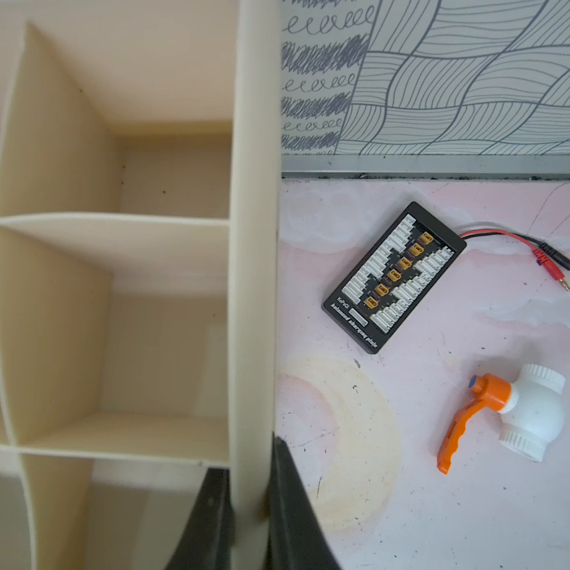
Operator: Is the black connector board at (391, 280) sitting left or right of the fingertips? Use a full sentence.
Robot: Measured against the claw, the black connector board lies right.
Operator: Is the orange handle at (492, 388) less than 730 mm away from the gripper tips or not? (yes/no)
Robot: Yes.
Operator: How far does the TCP still need to travel forward to reach the level of the black connector board? Use a full sentence.
Robot: Along the gripper's pointing direction, the black connector board lies ahead of the fingertips by 229 mm.
